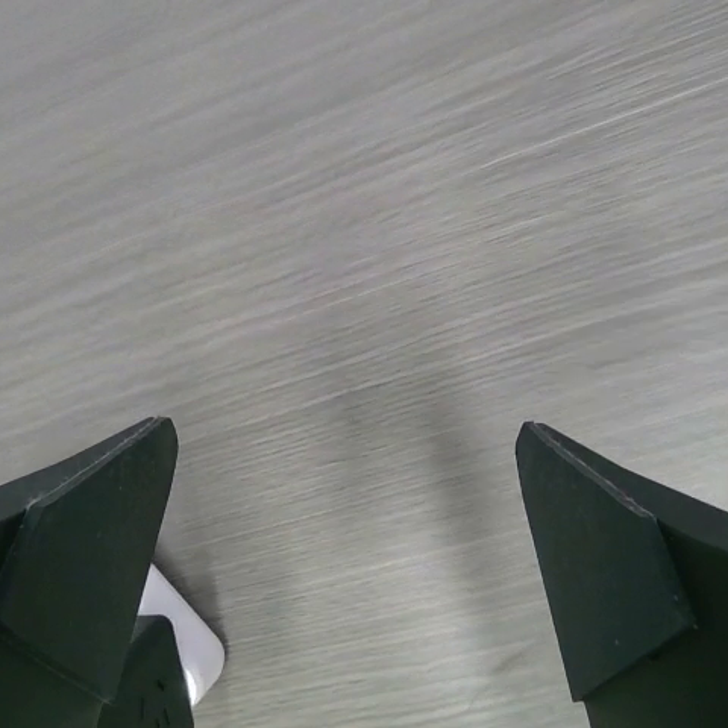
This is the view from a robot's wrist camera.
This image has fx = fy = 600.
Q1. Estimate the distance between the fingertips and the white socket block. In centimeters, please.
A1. 19.7 cm.

